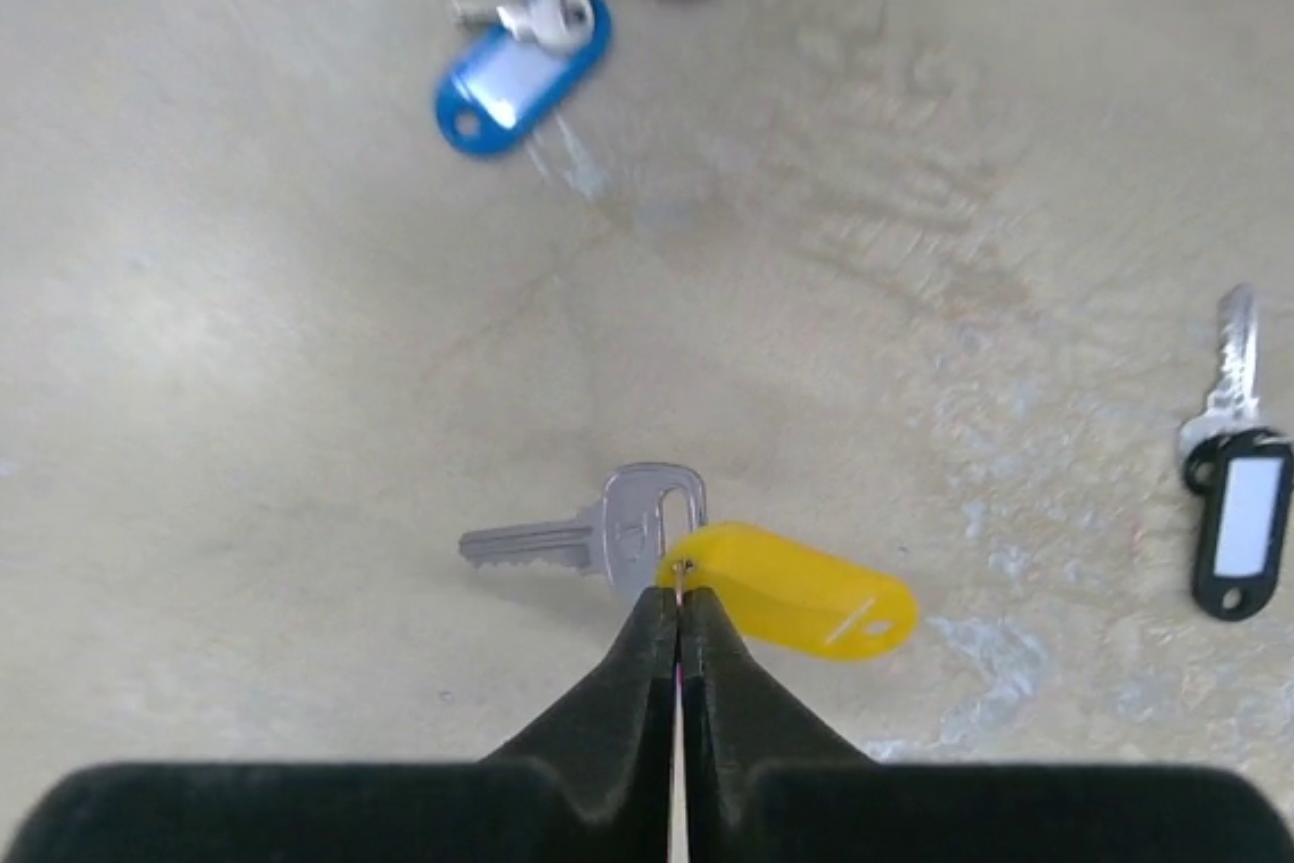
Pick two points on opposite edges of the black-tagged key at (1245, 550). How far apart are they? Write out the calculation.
Real span ~ 4.7 cm
Opposite edges: (1238, 434), (1249, 616)
Span in pixels = sqrt((1249 - 1238)**2 + (616 - 434)**2) = 182 px
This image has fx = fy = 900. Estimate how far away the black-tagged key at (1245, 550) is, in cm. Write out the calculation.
Depth = focal length * real span / span in pixels = 900 * 4.7 / 182 = 23.2 cm
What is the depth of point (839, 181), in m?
0.216
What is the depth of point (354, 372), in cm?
21.2
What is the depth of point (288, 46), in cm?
20.8
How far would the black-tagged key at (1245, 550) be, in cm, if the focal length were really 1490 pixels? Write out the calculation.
Depth = focal length * real span / span in pixels = 1490 * 4.7 / 182 = 38.5 cm
